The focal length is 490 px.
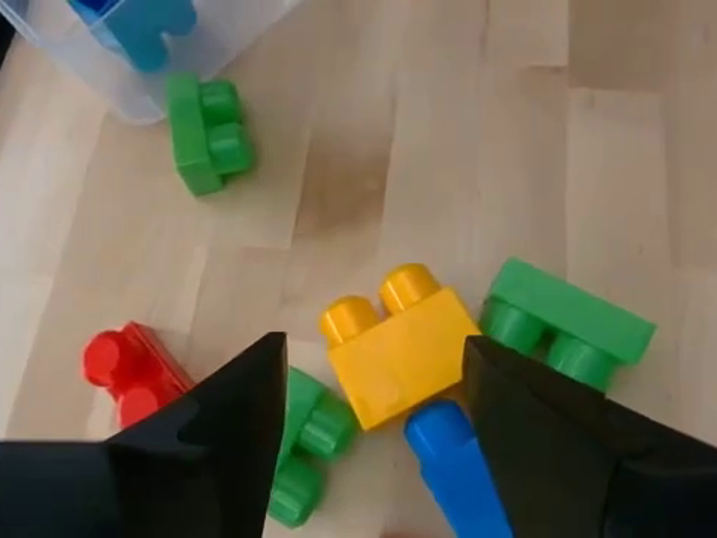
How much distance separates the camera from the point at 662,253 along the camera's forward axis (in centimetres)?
24.4

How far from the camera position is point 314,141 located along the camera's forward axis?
28.4cm

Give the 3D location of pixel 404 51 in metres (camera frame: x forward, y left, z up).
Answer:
(0.298, -0.027, 0.132)

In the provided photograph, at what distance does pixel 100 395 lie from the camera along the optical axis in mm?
248

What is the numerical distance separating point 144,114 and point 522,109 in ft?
0.76

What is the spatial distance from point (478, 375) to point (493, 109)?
21.8 centimetres

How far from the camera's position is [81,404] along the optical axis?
247 millimetres

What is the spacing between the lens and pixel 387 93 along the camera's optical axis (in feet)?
0.95

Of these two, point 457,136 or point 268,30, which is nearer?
point 457,136

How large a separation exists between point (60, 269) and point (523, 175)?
26.9 centimetres

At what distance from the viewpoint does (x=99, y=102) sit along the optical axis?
31.0 centimetres

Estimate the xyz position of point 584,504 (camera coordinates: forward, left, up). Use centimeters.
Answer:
(6.6, -3.0, -3.1)

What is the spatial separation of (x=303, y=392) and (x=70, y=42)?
223 mm

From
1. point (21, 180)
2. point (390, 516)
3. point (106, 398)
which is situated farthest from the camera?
point (21, 180)

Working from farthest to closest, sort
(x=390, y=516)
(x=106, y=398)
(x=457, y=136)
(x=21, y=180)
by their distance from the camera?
1. (x=21, y=180)
2. (x=457, y=136)
3. (x=106, y=398)
4. (x=390, y=516)

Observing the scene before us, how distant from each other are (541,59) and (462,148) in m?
0.07

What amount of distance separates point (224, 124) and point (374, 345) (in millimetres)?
152

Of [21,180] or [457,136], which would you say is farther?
[21,180]

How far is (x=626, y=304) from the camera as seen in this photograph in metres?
0.24

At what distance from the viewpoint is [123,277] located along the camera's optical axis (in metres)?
0.27

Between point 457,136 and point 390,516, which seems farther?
point 457,136

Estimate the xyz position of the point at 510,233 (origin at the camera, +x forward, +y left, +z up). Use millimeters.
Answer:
(255, -77, 18)

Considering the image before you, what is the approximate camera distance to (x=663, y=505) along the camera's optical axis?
0.05m
